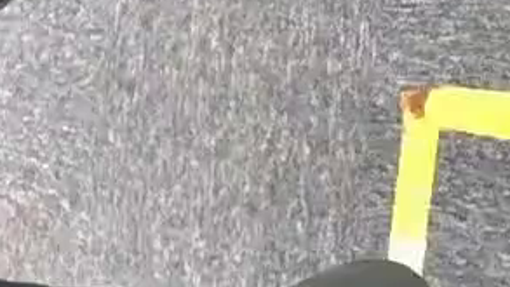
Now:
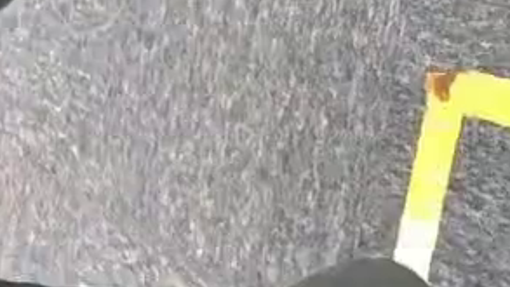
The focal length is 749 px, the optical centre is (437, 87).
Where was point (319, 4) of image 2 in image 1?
[291, 36]
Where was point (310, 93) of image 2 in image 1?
[291, 123]
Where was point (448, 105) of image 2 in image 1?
[424, 121]
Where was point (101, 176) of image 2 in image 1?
[94, 228]
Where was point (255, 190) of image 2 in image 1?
[245, 225]
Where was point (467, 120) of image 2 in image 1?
[444, 134]
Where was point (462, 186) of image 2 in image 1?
[445, 200]
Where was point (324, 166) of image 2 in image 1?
[310, 194]
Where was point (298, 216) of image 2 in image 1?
[289, 246]
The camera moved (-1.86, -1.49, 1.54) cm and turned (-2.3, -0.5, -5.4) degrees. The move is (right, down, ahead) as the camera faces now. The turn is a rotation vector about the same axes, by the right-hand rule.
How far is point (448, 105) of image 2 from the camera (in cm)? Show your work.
Match in image 1: (424, 121)
Lens distortion: small
Without the rotation = (424, 121) rotated by (2.3, 0.5, 5.4) degrees = (429, 90)
Shift in x = 429 − 448 = -19 px
Pixels from centre = 429 − 437 = -8 px
Depth = (focal length × move right − pixels from centre × move ahead) ÷ shift = (749 × (-1.86) − (-8) × 1.54) ÷ (-19) = (-1393.14 − (-12.32)) ÷ (-19) = -1380.82 ÷ (-19) = 72.7 cm
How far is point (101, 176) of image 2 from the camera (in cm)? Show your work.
Match in image 1: (94, 228)
Lens distortion: small
Without the rotation = (94, 228) rotated by (2.3, 0.5, 5.4) degrees = (94, 164)
Shift in y = 164 − 176 = -12 px
Pixels from centre = 164 − 87 = 77 px
Depth = (focal length × move down − pixels from centre × move ahead) ÷ shift = (749 × (-1.49) − 77 × 1.54) ÷ (-12) = (-1116.01 − 118.58) ÷ (-12) = -1234.59 ÷ (-12) = 102.9 cm
